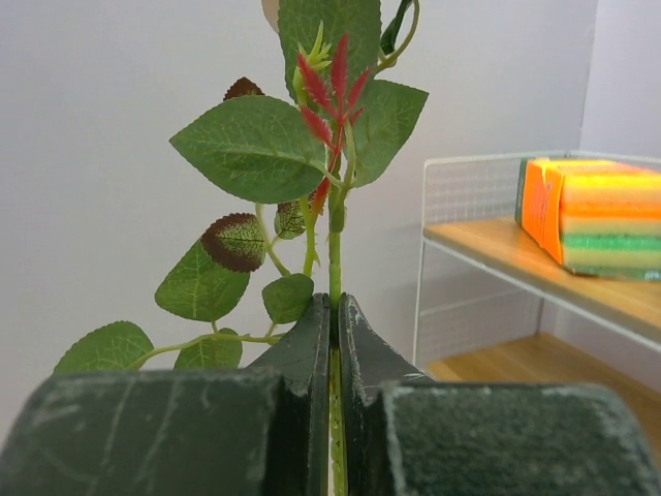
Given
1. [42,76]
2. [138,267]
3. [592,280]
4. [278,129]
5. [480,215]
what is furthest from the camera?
[480,215]

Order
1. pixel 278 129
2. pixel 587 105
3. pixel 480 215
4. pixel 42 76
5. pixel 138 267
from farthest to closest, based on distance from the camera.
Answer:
pixel 587 105
pixel 480 215
pixel 138 267
pixel 42 76
pixel 278 129

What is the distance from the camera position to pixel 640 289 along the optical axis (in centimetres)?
26.7

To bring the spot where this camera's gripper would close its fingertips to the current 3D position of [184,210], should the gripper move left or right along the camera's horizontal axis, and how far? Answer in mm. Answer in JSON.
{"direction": "left", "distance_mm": 146}

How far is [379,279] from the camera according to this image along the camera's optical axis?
1.573 feet

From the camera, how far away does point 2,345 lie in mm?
372

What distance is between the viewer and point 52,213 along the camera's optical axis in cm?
35.2

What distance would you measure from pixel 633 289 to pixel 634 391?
217 mm

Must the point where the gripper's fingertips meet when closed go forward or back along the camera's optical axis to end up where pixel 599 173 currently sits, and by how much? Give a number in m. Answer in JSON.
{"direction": "forward", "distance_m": 0.162}

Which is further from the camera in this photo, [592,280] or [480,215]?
[480,215]

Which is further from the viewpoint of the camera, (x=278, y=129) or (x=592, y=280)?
(x=592, y=280)

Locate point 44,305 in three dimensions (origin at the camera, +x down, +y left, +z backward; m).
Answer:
(0.047, 0.273, -0.373)

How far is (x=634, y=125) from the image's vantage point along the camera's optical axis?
45.3cm

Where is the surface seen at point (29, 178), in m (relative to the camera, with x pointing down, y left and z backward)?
(-0.064, 0.261, -0.338)

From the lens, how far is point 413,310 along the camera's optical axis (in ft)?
1.661

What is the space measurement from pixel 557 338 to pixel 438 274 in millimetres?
190

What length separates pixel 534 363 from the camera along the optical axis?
472 mm

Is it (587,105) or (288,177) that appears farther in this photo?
(587,105)

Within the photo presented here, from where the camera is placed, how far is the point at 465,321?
0.491m

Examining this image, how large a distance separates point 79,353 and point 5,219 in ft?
1.056

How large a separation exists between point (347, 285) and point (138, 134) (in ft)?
0.850

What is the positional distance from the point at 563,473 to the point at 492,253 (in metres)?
0.332

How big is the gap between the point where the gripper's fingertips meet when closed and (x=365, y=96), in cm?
7.2

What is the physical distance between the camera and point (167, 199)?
37.8 centimetres

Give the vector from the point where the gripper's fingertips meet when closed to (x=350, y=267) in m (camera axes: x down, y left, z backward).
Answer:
(-0.003, -0.015, -0.313)

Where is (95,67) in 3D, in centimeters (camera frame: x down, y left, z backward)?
(-15.3, 19.9, -32.8)

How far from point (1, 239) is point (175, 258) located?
14.1 centimetres
